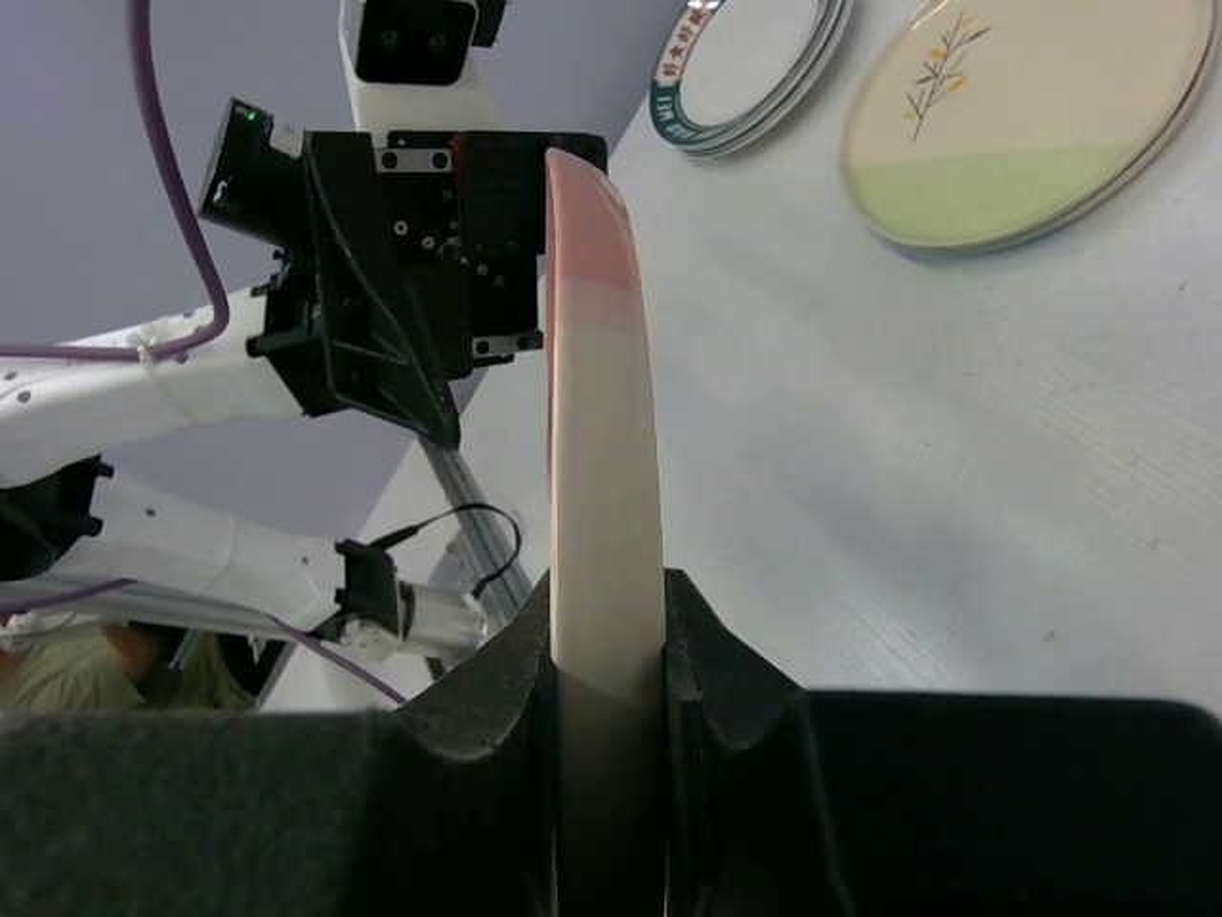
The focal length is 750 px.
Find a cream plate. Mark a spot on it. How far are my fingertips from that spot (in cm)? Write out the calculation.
Where the fingertips would meet: pixel (610, 582), depth ~ 14.9 cm
Cream plate: pixel (1003, 115), depth ~ 46.6 cm
Forward = object depth - fingertip depth = 46.6 - 14.9 = 31.7 cm
Right of the fingertips ~ 24.2 cm
Down from the fingertips ~ -24.2 cm
Straight-line distance = sqrt(forward**2 + right**2 + down**2) = sqrt(31.7**2 + 24.2**2 + (-24.2)**2) = 46.6 cm
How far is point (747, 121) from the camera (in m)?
0.60
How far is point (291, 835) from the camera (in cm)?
3.1
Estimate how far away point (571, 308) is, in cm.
11.1
